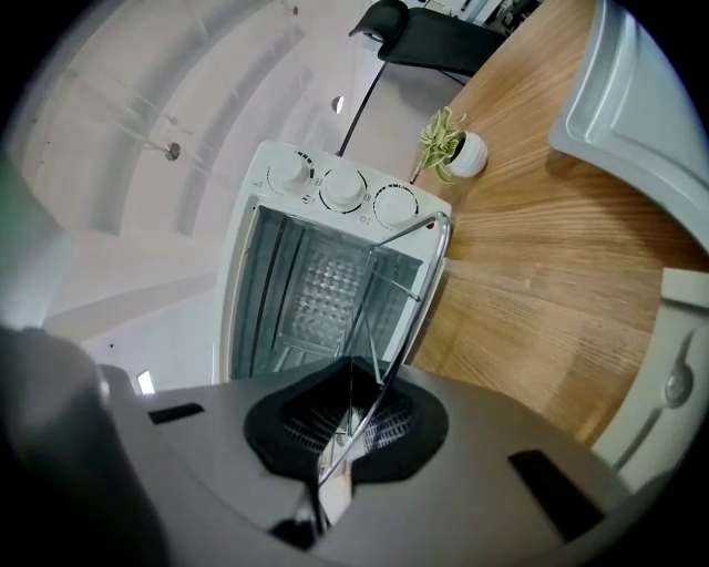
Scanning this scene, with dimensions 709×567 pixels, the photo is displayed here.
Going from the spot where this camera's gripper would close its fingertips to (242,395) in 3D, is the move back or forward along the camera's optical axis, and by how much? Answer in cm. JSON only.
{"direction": "back", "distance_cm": 5.6}

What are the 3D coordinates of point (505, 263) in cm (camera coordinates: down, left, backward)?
(-1.1, -13.1, -11.4)

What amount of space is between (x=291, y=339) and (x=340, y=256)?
273mm

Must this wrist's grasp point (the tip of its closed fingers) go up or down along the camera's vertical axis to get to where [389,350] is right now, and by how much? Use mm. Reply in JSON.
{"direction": "down", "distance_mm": 49}

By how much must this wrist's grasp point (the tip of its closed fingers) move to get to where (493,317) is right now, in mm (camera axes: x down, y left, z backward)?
(-19, -123, -6)

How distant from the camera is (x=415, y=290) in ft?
0.656

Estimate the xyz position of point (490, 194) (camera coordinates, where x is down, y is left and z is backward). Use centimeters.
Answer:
(-9.2, -15.3, -14.5)

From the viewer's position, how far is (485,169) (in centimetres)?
15.6

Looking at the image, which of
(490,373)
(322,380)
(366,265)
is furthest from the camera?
(366,265)

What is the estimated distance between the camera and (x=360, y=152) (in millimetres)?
464

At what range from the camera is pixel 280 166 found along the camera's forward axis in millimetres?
153

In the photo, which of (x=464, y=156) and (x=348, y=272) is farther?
(x=348, y=272)

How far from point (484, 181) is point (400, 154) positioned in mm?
426

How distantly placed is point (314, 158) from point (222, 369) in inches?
12.03

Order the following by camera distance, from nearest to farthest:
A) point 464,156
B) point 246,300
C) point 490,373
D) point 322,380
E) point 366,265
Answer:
point 322,380 → point 490,373 → point 464,156 → point 246,300 → point 366,265

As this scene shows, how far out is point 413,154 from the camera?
47.3 cm

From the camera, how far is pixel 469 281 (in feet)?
0.501

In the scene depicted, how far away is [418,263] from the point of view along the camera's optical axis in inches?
8.13

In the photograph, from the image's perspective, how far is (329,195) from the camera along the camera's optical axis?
0.164m

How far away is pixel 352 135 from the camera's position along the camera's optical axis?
0.454 metres

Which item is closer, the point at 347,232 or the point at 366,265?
the point at 347,232

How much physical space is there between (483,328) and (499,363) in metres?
0.034

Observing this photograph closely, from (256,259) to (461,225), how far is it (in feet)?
0.921

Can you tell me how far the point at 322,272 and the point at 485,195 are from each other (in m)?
0.368

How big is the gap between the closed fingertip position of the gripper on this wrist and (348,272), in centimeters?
32.7

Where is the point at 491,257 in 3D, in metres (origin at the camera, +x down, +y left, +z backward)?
(-0.017, -0.130, -0.131)

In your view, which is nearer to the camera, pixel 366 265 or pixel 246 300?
pixel 246 300
